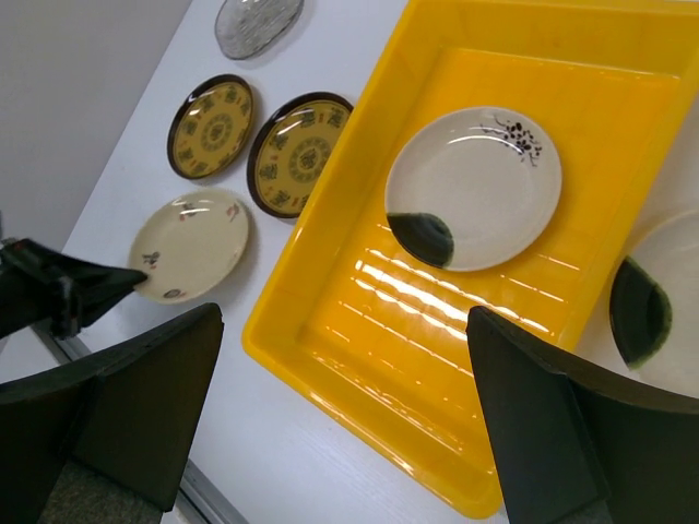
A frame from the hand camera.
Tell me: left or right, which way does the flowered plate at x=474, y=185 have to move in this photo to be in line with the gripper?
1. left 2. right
1.
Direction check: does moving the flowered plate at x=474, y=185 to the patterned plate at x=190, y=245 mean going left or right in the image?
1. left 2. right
1.
